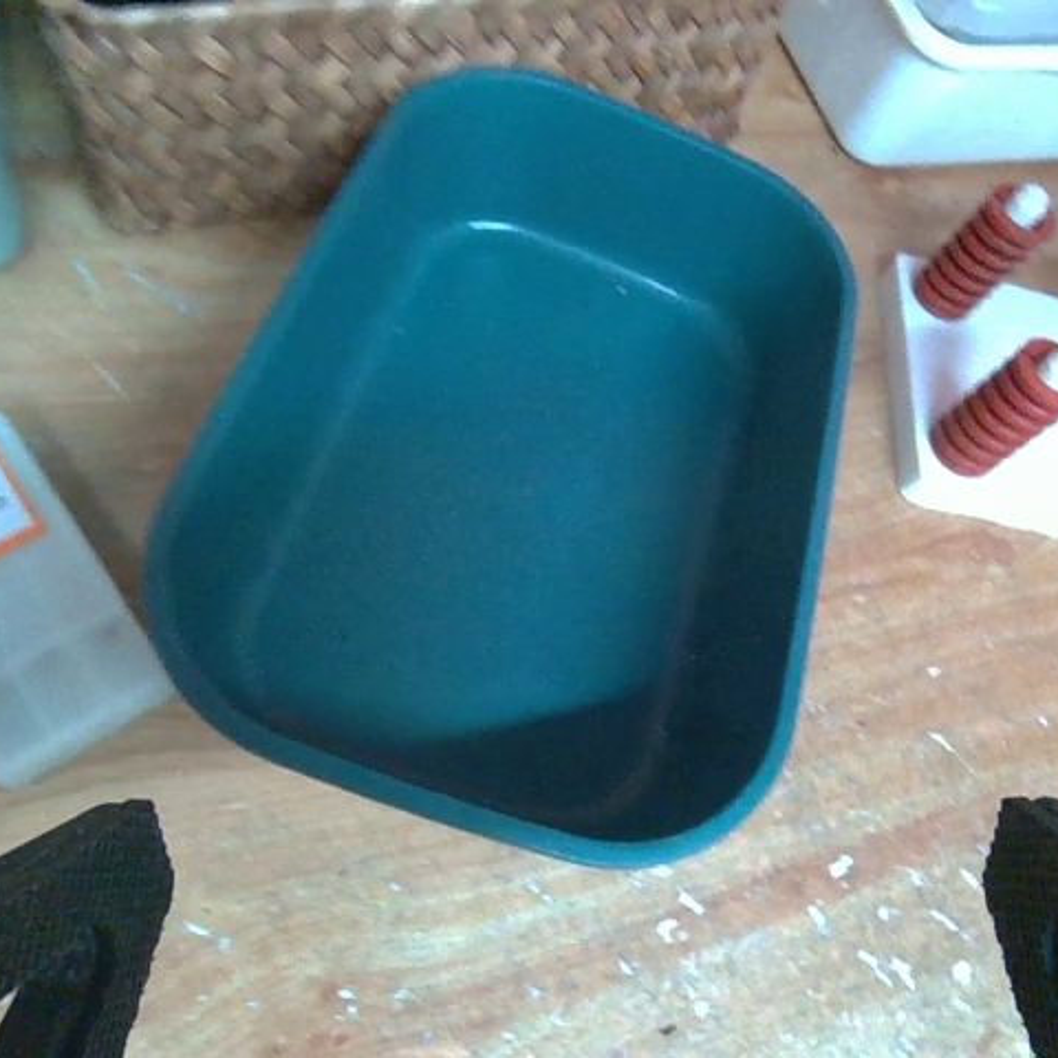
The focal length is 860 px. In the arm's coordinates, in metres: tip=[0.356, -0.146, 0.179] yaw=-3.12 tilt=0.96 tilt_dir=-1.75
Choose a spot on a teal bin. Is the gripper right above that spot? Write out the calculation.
Teal bin: at (488, 541)
Where the gripper would land: (422, 930)
Gap right in the image ~ 0.012 m
Gap up in the image ~ 0.118 m
Image right, in the arm's axes = (cos(yaw), sin(yaw)) = (cos(-3.12), sin(-3.12)) = (-1.000, -0.022)
Image up, in the arm's axes = (-sin(yaw), cos(yaw)) = (0.022, -1.000)
Move = gap right * image right + gap up * image up = 0.012 * (-1.000, -0.022) + 0.118 * (0.022, -1.000) = (-0.009, -0.118) m
Goal = tip + move = (0.356, -0.146) + (-0.009, -0.118) = (0.347, -0.264) m
Length of the move = sqrt((-0.009)**2 + (-0.118)**2) = 0.118 m
Lined up (within 0.02 m)? 0.118 >= 0.02, so no
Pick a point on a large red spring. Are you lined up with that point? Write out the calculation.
Large red spring: at (1017, 221)
Where the gripper would land: (422, 930)
Gap right in the image ~ 0.203 m
Gap up in the image ~ 0.249 m
Image right, in the arm's axes = (cos(yaw), sin(yaw)) = (cos(-3.12), sin(-3.12)) = (-1.000, -0.022)
Image up, in the arm's axes = (-sin(yaw), cos(yaw)) = (0.022, -1.000)
Move = gap right * image right + gap up * image up = 0.203 * (-1.000, -0.022) + 0.249 * (0.022, -1.000) = (-0.198, -0.253) m
Goal = tip + move = (0.356, -0.146) + (-0.198, -0.253) = (0.158, -0.399) m
Length of the move = sqrt((-0.198)**2 + (-0.253)**2) = 0.321 m
Lined up (within 0.02 m)? 0.321 >= 0.02, so no
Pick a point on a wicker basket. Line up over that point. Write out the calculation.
Wicker basket: at (223, 111)
Where the gripper would land: (422, 930)
Gap right in the image ~ -0.086 m
Gap up in the image ~ 0.228 m
Image right, in the arm's axes = (cos(yaw), sin(yaw)) = (cos(-3.12), sin(-3.12)) = (-1.000, -0.022)
Image up, in the arm's axes = (-sin(yaw), cos(yaw)) = (0.022, -1.000)
Move = gap right * image right + gap up * image up = -0.086 * (-1.000, -0.022) + 0.228 * (0.022, -1.000) = (0.091, -0.226) m
Goal = tip + move = (0.356, -0.146) + (0.091, -0.226) = (0.447, -0.372) m
Length of the move = sqrt(0.091**2 + (-0.226)**2) = 0.244 m
Lined up to begin with (within 0.02 m)? 0.244 >= 0.02, so no
